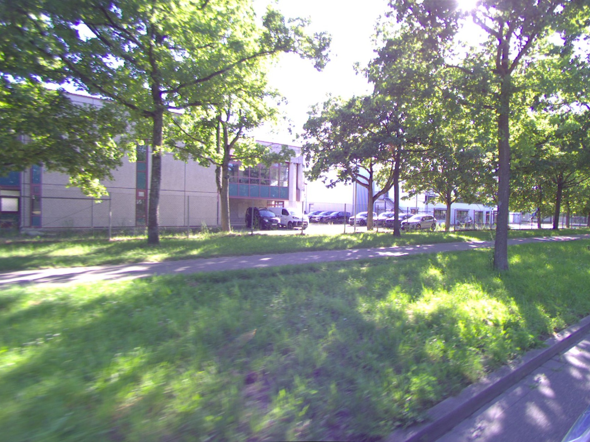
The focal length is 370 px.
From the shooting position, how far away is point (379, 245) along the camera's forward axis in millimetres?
14028

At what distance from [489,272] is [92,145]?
1413 cm

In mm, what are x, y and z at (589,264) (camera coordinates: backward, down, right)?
(-9499, 1127, 7950)

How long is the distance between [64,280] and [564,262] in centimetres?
1183

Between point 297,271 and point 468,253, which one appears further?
point 468,253

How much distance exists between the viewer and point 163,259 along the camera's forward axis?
9.10 metres

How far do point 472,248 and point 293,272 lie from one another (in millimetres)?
8900

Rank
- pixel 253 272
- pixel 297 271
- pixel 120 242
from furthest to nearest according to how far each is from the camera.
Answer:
pixel 120 242
pixel 297 271
pixel 253 272

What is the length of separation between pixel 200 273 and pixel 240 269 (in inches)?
35.9

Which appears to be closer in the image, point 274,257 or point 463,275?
point 463,275

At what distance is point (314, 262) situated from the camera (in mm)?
8817

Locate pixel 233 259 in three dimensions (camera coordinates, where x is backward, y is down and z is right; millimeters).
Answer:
(-9442, 949, -1567)

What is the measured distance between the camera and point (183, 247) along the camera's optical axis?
35.8ft

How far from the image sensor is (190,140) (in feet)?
62.2

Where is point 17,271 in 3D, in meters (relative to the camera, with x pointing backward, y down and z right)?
(-7.33, 0.93, -5.33)

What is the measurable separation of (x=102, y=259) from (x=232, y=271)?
346 cm

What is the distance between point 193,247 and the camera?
11197 mm

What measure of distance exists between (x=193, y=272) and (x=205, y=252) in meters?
3.40

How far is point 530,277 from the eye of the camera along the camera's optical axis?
7.41 m

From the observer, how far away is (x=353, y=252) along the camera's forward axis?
11574 mm

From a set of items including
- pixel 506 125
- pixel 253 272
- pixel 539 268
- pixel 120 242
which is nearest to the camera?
pixel 253 272

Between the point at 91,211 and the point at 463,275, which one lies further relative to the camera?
the point at 91,211

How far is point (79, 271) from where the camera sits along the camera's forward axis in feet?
24.5
